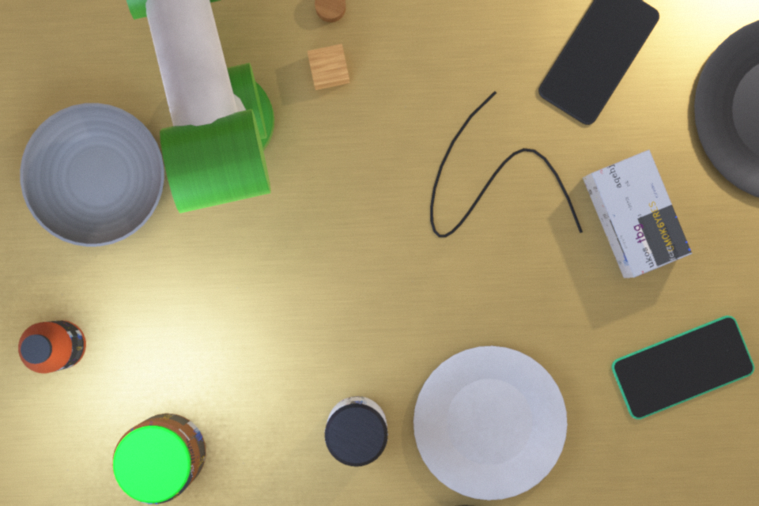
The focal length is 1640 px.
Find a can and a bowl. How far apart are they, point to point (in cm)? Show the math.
Can: pixel (356, 432), depth ≈ 170.1 cm
Bowl: pixel (92, 175), depth ≈ 182.4 cm
Difference across the image ≈ 40.2 cm
Depth difference = 182.4 − 170.1 = 12.3 cm
Straight-line distance = √(difference across the image² + depth difference²) = √(40.2² + 12.3²) = 42.0 cm
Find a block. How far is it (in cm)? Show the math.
Position in the image: (328, 66)
Edge pixels: (324, 48), (332, 86)
Size in pixels = √((332 − 324)² + (86 − 48)²) = 39 px
Real size ≈ 4.3 cm
Distance = focal length × real size ÷ size in pixels = 1640 × 4.3 ÷ 39 = 180.8 cm
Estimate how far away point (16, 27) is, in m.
1.831
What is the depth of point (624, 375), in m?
1.818
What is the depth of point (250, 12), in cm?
183.3
